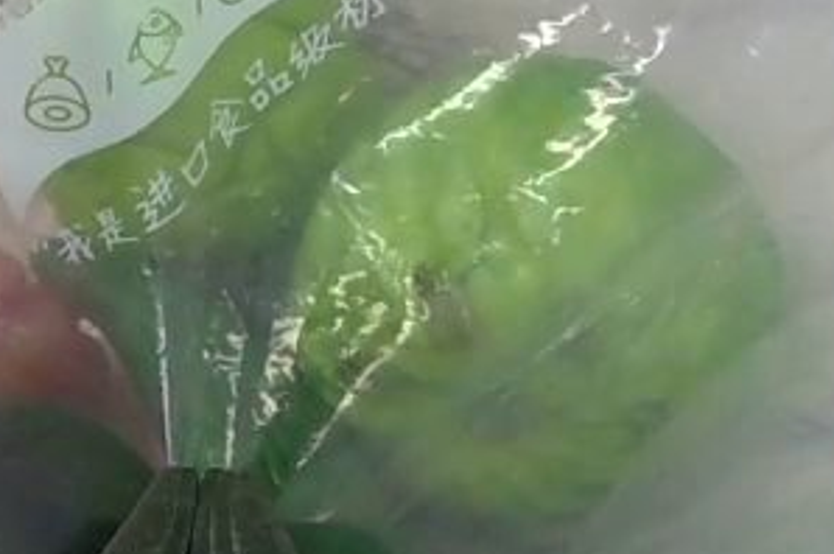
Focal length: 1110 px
If this photo were rotated 180 degrees, would the bag at (x=563, y=160) end up left of centre? Answer in JSON.
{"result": "yes"}

Panning which way, left or right, would be a mistake if you want the bag at (x=563, y=160) centred in the shot? Answer in JSON.
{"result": "left"}

